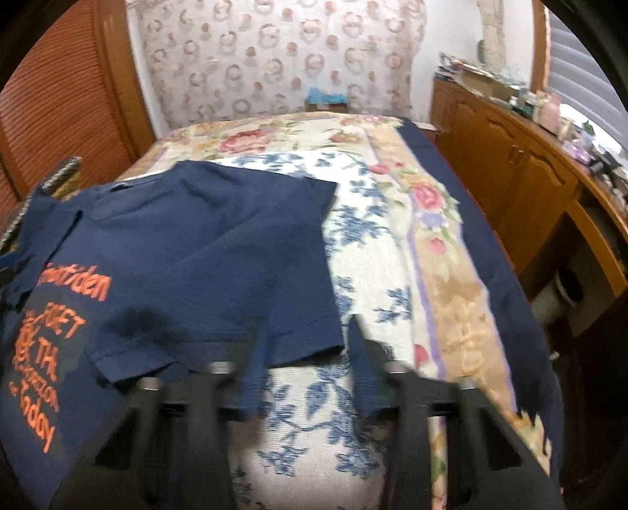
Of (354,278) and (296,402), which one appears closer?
(296,402)

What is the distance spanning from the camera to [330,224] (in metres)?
0.186

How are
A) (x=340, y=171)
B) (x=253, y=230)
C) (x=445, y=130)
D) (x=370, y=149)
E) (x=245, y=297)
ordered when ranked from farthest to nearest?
(x=445, y=130) → (x=370, y=149) → (x=340, y=171) → (x=253, y=230) → (x=245, y=297)

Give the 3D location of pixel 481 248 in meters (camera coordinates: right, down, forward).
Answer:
(0.443, -0.029, 0.502)

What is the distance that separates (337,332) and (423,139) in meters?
1.126

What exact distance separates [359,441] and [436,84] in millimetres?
2169

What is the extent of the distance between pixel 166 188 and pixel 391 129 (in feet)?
3.596

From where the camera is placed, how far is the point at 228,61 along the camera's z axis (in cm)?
133.9

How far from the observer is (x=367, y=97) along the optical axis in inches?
60.92

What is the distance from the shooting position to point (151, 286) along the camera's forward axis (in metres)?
0.149

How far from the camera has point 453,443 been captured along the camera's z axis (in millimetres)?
49

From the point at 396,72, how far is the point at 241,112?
50.65 inches

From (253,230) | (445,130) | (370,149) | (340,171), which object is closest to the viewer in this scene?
(253,230)

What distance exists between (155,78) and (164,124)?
490 mm

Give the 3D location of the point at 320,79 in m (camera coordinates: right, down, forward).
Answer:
(0.095, -1.383, 1.486)

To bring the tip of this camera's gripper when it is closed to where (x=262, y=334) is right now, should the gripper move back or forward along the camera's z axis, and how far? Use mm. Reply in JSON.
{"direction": "back", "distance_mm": 26}

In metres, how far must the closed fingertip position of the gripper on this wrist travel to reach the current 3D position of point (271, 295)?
0.029

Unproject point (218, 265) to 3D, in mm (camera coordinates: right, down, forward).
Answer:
(-60, 4, 155)

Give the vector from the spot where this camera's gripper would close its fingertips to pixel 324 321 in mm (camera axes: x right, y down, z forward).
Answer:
(8, -4, -3)

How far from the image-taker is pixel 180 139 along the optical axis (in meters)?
1.080

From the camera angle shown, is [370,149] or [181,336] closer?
[181,336]

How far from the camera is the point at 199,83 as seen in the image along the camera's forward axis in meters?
1.461

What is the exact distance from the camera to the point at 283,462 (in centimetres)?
8.6

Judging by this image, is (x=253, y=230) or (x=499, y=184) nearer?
(x=253, y=230)

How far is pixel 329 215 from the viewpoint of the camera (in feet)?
0.632

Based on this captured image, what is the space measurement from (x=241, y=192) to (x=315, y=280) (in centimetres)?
11.5

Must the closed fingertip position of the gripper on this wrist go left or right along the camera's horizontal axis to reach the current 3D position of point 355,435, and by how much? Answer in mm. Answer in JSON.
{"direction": "right", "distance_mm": 22}
